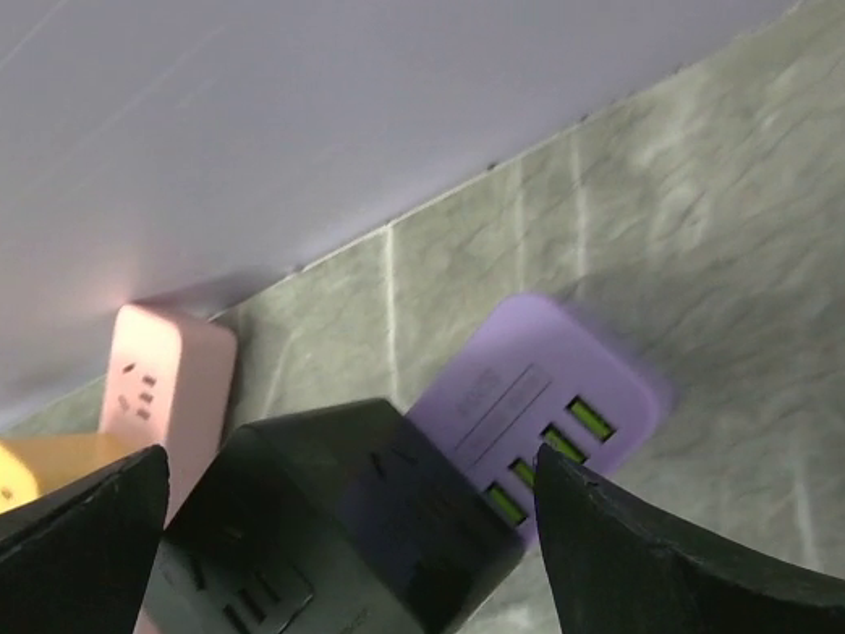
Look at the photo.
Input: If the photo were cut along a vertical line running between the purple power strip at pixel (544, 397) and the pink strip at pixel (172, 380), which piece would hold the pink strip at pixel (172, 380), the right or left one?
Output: left
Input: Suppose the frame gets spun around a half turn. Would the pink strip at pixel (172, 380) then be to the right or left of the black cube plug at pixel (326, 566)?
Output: right
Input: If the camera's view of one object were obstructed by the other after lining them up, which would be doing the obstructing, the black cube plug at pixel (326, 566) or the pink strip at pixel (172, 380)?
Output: the black cube plug
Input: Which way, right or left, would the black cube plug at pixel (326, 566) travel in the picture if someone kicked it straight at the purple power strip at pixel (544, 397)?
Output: right
